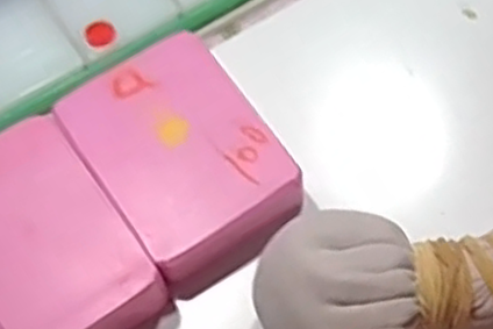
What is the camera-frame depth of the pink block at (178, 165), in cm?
25.9
